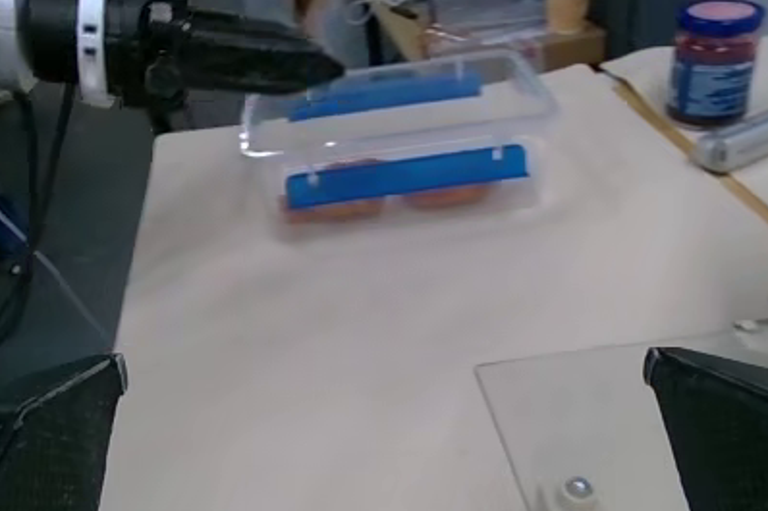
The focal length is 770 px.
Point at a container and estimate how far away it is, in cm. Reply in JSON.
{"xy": [718, 31], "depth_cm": 52.6}
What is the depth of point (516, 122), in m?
0.46
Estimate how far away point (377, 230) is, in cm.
50.2
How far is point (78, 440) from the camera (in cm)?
8.6
